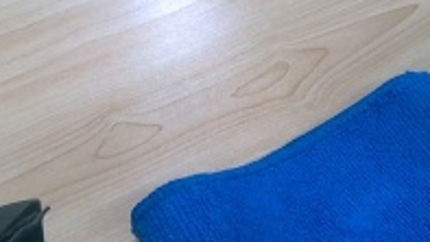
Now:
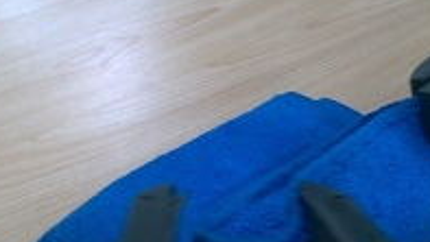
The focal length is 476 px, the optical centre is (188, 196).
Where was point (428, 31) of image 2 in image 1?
out of view
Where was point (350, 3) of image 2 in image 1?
out of view
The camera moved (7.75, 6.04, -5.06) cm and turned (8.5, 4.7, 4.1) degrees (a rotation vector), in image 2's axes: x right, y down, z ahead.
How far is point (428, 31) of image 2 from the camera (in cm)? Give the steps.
In image 1: out of view, so can't triangulate
Depth: about 34.6 cm
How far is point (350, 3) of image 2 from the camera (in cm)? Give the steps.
In image 1: out of view, so can't triangulate
Depth: about 36.5 cm
